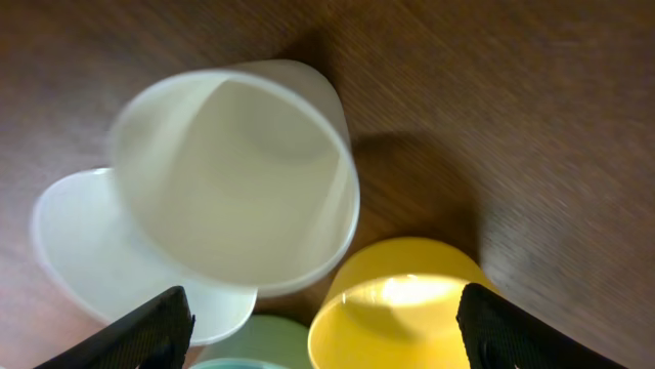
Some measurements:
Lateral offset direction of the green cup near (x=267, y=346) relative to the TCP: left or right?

Left

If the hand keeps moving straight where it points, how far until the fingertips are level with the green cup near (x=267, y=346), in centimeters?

7.7 centimeters

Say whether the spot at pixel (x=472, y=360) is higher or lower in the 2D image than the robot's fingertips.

Lower

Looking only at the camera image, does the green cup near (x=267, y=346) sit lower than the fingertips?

Yes

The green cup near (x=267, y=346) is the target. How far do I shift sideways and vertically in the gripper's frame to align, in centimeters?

Left: 3.9 centimeters, down: 11.8 centimeters

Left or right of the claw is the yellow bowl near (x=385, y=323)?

Right

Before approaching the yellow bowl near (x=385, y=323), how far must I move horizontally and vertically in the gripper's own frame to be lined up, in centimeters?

Right: 4.1 centimeters, down: 12.0 centimeters

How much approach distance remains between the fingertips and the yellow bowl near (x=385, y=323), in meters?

0.099 meters

